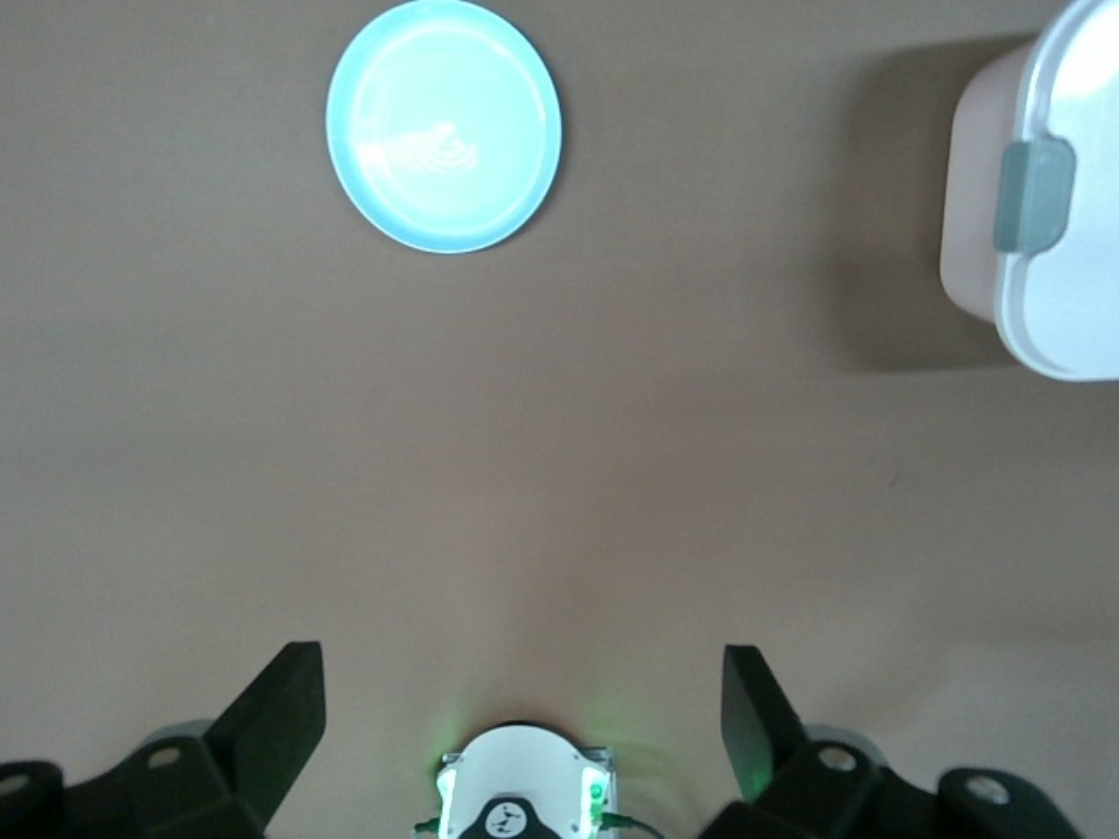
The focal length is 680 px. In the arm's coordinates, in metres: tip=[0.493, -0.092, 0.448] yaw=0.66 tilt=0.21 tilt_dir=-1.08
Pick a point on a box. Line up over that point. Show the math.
Box: pixel (1049, 193)
Where the gripper would land: (570, 348)
Error right in the image ≈ 0.292 m
Error up in the image ≈ 0.119 m
Image right, in the arm's axes = (cos(yaw), sin(yaw)) = (cos(0.66), sin(0.66)) = (0.790, 0.613)
Image up, in the arm's axes = (-sin(yaw), cos(yaw)) = (-0.613, 0.790)
Move = error right * image right + error up * image up = 0.292 * (0.790, 0.613) + 0.119 * (-0.613, 0.790) = (0.158, 0.273) m
Target = tip + move = (0.493, -0.092) + (0.158, 0.273) = (0.651, 0.181) m
Distance to move = sqrt(0.158^2 + 0.273^2) = 0.315 m
Already lined up (within 0.02 m)? 0.315 >= 0.02, so no
